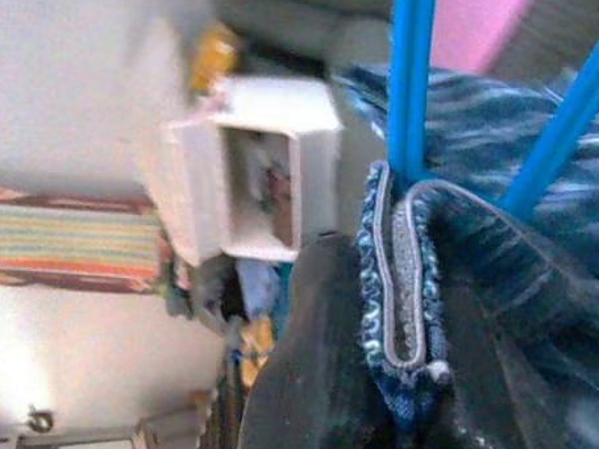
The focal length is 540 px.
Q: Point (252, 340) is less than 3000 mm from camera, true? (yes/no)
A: Yes
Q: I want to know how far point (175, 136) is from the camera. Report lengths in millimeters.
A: About 1076 mm
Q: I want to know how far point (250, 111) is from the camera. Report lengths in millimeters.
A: About 1137 mm
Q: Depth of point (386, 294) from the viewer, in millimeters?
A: About 68 mm
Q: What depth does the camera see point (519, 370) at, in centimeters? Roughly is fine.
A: About 6 cm
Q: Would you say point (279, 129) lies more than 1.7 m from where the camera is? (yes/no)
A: No
